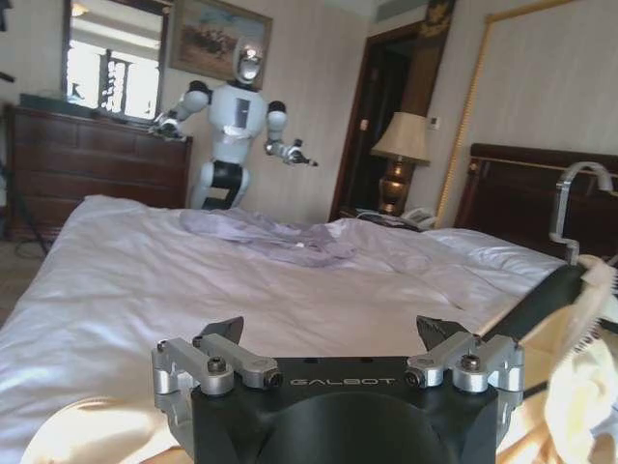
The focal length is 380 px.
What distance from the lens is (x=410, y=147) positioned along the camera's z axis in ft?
8.573

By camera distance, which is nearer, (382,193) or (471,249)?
(471,249)

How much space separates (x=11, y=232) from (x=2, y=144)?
23.22 inches

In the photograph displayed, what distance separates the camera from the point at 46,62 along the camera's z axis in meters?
2.757

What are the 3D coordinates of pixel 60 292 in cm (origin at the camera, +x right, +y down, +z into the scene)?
(-47.3, 10.5, 71.1)

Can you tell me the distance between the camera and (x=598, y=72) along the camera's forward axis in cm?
183.6

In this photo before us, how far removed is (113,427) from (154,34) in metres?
3.332

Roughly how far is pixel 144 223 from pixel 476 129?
6.921 ft

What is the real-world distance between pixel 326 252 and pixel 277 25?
9.457ft

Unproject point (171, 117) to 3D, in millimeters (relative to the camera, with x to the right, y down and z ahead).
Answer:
(-640, -547, 1735)

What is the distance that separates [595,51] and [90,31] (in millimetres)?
3244

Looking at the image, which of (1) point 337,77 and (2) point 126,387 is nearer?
(2) point 126,387

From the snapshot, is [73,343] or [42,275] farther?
[42,275]

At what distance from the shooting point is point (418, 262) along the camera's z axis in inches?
53.51

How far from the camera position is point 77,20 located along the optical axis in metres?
2.760

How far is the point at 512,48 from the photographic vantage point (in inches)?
88.97

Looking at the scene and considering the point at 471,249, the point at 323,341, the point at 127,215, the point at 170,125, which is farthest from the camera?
the point at 471,249

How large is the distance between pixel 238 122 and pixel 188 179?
1.580 meters

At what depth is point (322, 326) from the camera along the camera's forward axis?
0.811 metres

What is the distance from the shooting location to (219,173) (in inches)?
79.86

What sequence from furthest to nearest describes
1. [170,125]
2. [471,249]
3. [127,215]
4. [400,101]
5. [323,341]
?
[400,101]
[471,249]
[170,125]
[127,215]
[323,341]

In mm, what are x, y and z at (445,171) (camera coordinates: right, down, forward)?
(939, -456, 2655)

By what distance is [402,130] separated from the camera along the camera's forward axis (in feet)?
8.628
